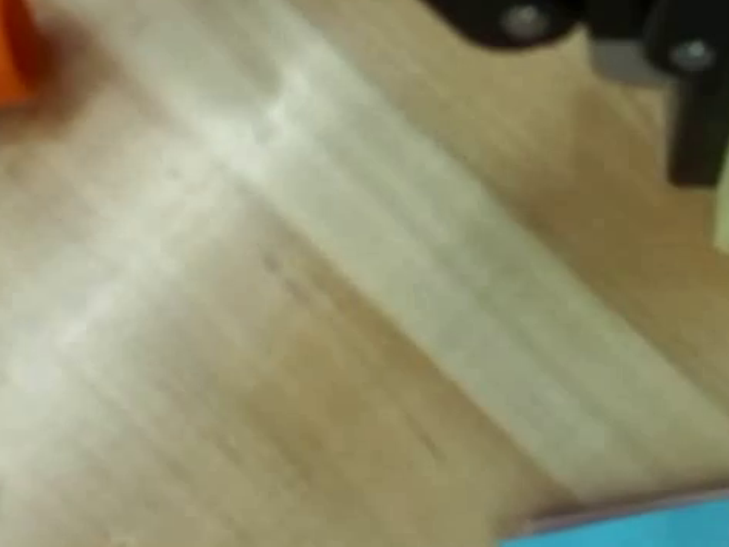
Seen from the camera, the spot at 2,426 lies at a depth of 20.4 cm.
The scene depth at the spot at 632,113 is 19.5 cm.
The scene depth at the spot at 14,261 is 20.7 cm.
Between the spot at 14,261 and the spot at 73,79, the distance is 3.3 cm.
Judging by eye, the spot at 453,510 is 19.1 cm from the camera.
